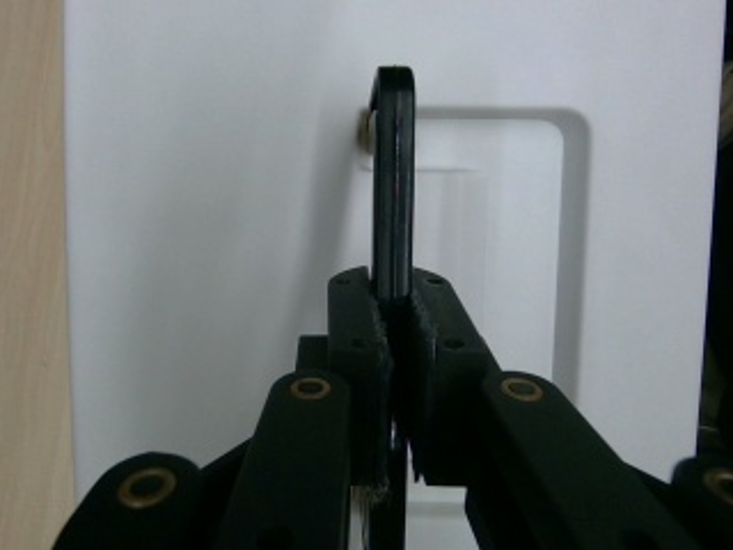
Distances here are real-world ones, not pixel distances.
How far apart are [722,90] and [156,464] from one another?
0.563 m

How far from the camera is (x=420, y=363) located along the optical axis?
84mm

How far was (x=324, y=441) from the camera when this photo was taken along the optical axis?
0.207 feet

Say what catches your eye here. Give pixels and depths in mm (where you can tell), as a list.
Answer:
- white lid (223, 205)
- handle (392, 170): 94 mm

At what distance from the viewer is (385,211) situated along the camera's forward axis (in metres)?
0.095

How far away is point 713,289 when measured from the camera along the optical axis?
401 mm

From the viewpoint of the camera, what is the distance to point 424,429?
3.18 inches

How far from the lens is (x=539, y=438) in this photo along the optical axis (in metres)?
0.064

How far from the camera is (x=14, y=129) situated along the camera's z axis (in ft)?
1.223

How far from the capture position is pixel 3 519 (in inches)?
13.93

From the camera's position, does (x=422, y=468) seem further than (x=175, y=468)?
Yes

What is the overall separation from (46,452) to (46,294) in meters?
0.118

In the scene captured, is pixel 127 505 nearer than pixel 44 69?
Yes

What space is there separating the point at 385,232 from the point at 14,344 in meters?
0.384

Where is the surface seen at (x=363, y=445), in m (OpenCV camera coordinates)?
(-0.001, 0.028, 0.081)

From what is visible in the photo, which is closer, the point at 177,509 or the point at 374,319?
the point at 177,509

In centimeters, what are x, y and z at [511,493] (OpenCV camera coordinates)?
(1.8, 2.7, 6.2)

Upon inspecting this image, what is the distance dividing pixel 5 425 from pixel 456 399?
0.409 meters
